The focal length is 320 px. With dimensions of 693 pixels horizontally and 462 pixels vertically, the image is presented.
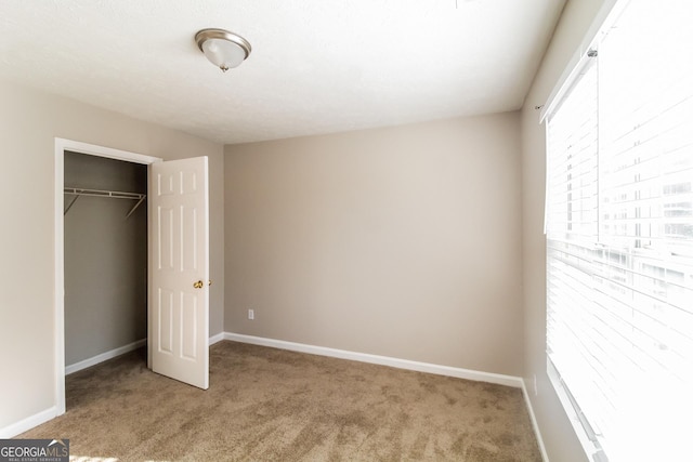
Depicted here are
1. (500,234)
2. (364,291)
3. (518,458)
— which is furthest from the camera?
(364,291)

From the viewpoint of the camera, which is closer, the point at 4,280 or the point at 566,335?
the point at 566,335

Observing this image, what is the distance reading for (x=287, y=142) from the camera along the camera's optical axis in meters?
3.65

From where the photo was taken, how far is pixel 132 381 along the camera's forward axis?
2.90 meters

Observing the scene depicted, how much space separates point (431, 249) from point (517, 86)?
4.89 feet

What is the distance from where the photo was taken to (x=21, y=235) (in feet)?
7.29

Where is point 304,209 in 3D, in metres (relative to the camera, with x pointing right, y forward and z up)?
(-0.46, 3.58, 0.24)

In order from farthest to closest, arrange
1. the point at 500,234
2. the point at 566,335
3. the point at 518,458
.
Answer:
the point at 500,234 → the point at 518,458 → the point at 566,335

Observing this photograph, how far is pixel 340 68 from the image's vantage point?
202 centimetres

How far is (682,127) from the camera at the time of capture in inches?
27.0

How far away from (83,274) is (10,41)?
226 centimetres

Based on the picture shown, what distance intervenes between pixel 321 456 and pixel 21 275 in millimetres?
2373

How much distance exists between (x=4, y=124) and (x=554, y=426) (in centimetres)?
380

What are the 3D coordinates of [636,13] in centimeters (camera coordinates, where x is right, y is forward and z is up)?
(79, 88, 59)

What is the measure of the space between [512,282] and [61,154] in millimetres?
3770

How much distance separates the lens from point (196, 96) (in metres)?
2.47

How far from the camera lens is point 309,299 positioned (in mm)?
3582

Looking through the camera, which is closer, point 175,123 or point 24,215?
point 24,215

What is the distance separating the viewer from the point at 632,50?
35.1 inches

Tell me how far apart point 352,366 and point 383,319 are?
1.85ft

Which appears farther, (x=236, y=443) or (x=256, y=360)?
(x=256, y=360)

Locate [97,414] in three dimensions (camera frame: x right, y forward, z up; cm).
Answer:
(-184, 238, -136)

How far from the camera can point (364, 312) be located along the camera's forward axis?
11.0 feet
